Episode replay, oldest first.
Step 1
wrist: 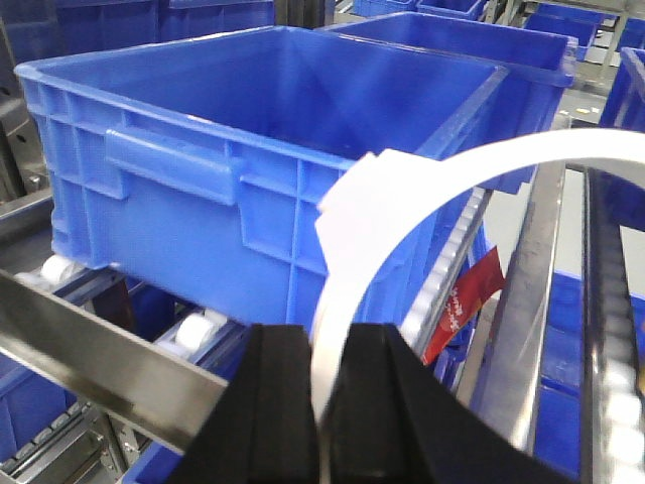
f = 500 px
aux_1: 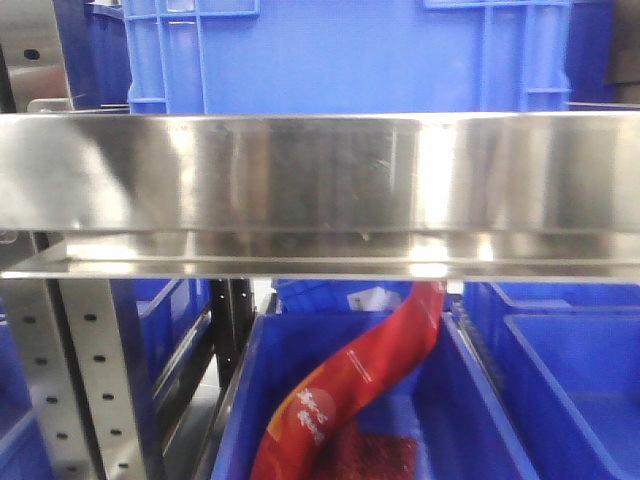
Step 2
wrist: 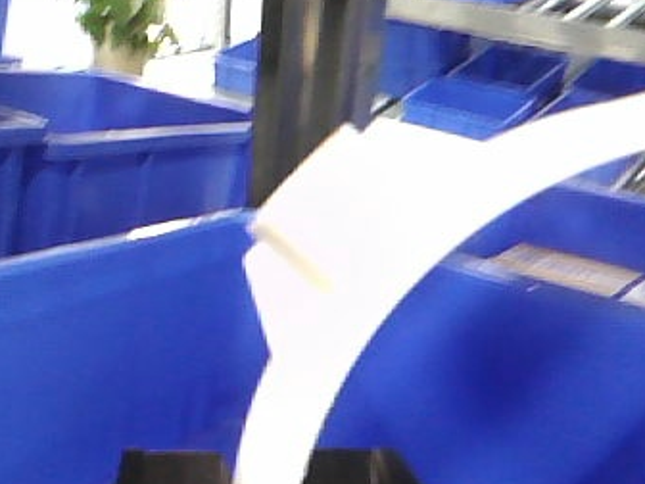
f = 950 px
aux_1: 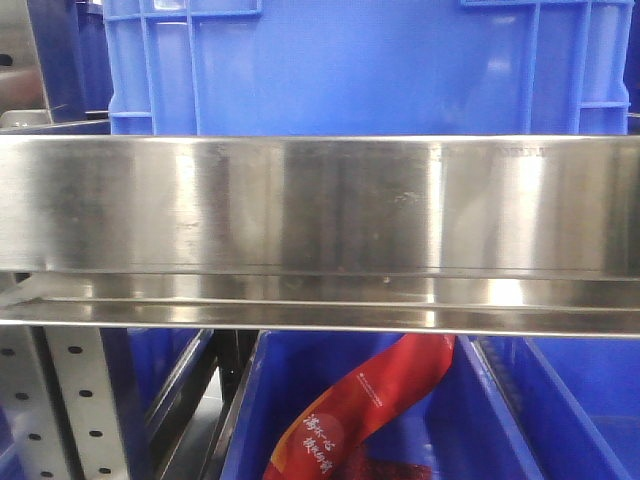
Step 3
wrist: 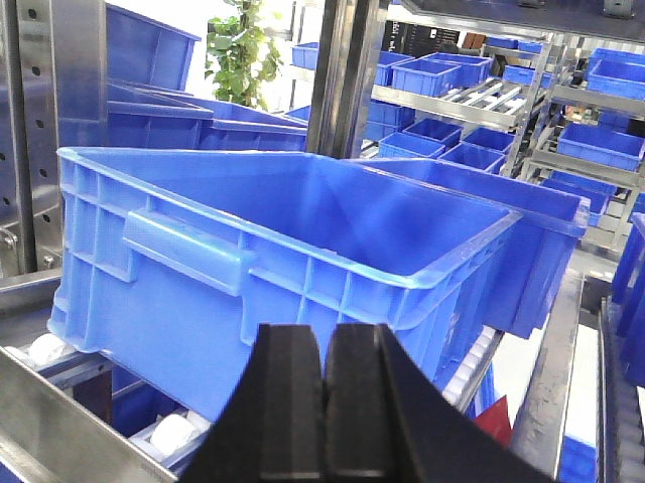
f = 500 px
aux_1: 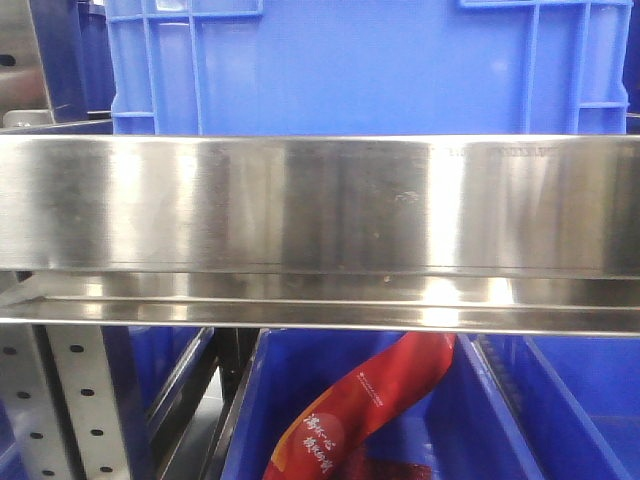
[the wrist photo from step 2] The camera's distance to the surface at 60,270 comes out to 492 mm.
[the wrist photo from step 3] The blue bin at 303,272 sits 310 mm from the camera.
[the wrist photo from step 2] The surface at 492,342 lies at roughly 603 mm from the camera.
